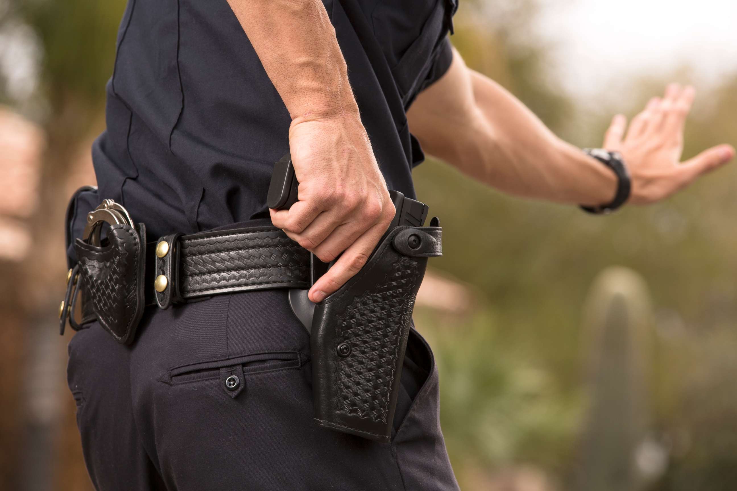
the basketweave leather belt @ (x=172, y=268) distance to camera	902 mm.
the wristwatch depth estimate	1384 mm.
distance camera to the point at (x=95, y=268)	947 mm.
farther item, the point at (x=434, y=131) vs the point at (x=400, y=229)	The point at (x=434, y=131).
